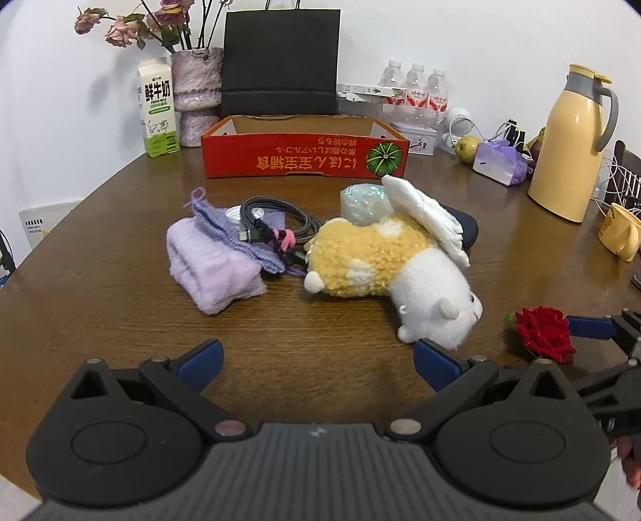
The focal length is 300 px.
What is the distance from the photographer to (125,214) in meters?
0.34

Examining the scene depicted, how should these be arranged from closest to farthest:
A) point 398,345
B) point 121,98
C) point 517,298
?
point 398,345 → point 517,298 → point 121,98

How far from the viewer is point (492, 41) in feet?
1.84

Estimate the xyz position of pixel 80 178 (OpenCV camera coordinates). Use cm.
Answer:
(-77.8, -28.8, 70.9)

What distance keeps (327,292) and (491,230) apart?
0.907 ft

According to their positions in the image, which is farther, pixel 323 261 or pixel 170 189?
pixel 170 189

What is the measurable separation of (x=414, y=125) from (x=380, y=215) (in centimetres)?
50.0

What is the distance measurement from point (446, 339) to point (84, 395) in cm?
19.3

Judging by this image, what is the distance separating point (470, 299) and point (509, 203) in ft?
1.24

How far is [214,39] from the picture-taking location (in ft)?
1.82

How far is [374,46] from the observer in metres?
0.59

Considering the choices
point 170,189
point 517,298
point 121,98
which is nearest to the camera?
point 517,298

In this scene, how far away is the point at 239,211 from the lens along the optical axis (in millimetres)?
300

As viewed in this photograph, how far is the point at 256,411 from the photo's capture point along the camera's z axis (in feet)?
0.52

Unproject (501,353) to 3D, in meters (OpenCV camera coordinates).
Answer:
(0.142, 0.067, 0.194)

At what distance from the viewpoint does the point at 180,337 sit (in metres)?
0.20

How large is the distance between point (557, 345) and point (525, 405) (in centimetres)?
16.9

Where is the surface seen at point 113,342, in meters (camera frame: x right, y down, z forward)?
(-0.157, 0.057, 0.183)

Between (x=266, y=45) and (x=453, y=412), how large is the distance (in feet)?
2.25

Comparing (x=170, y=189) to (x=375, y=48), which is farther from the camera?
(x=375, y=48)

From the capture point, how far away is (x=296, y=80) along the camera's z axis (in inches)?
21.74

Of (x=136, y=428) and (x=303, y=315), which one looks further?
(x=303, y=315)

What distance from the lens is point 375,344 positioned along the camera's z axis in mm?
203
